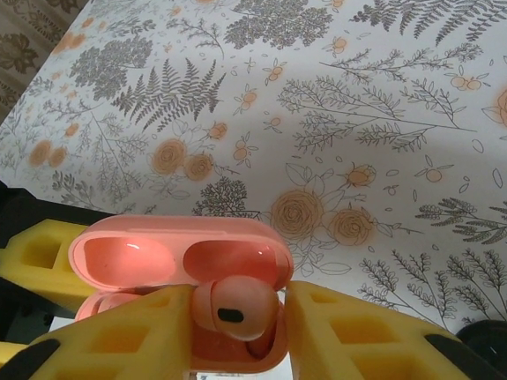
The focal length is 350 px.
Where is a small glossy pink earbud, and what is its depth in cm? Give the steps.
Pixel: (236, 305)
Edges: (200, 286), (275, 328)
Apparent size = √((275 − 200)² + (328 − 286)²) = 86 px
Real size ≈ 2.2 cm
Depth = focal length × real size ÷ apparent size = 350 × 2.2 ÷ 86 = 9.0 cm
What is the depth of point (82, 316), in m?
0.10
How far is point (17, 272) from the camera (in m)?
0.10
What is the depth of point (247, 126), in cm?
31.9
